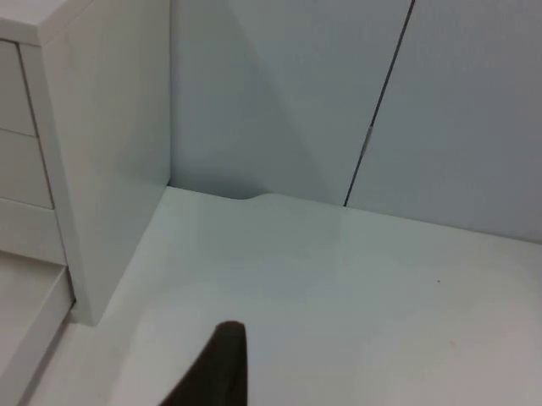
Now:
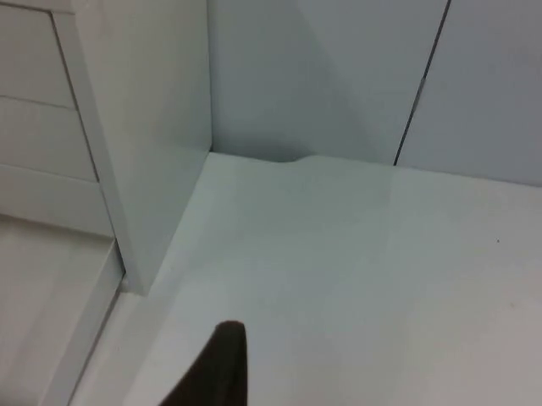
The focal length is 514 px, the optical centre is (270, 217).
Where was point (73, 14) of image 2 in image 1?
[40, 48]
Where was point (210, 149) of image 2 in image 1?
[168, 182]
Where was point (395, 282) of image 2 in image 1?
[341, 318]
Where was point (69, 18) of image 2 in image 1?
[35, 51]
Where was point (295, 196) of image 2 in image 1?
[250, 232]
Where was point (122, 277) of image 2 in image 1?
[71, 305]
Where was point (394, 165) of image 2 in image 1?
[344, 206]
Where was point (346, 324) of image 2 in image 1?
[294, 357]
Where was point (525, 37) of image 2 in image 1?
[462, 94]
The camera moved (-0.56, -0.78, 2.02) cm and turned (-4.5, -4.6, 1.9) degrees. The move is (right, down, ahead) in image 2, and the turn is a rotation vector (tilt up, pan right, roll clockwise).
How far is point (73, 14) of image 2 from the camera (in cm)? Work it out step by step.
Same point in image 1: (40, 48)
Lens distortion: small
Without the rotation = (40, 48) rotated by (4.5, 4.6, -1.9) degrees = (76, 16)
Disparity in x = 76 − 73 = 3 px, too small to triangulate
Depth by eye ≈ 31.4 cm
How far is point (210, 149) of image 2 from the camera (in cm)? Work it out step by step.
Same point in image 1: (168, 182)
Lens distortion: small
Without the rotation = (168, 182) rotated by (4.5, 4.6, -1.9) degrees = (208, 145)
Disparity in y = 145 − 149 = -4 px, too small to triangulate
Depth by eye ≈ 74.6 cm
